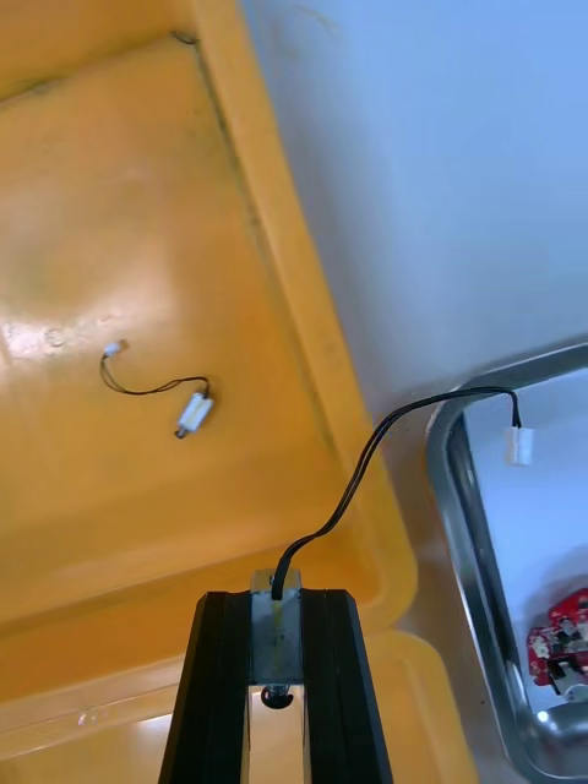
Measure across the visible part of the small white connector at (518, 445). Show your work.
Real size ≈ 1.2 cm
Edge pixels: (508, 445), (532, 447)
Size in pixels = √((532 - 508)² + (447 - 445)²) = 24 px
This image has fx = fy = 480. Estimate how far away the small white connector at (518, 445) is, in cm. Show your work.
Depth = focal length · real size / size in pixels = 480 · 1.2 / 24 = 24.0 cm
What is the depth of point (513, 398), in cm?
25.1
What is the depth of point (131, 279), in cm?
25.2
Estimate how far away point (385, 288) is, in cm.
25.1
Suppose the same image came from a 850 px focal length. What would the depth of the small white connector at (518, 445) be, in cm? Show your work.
Depth = focal length · real size / size in pixels = 850 · 1.2 / 24 = 42.5 cm
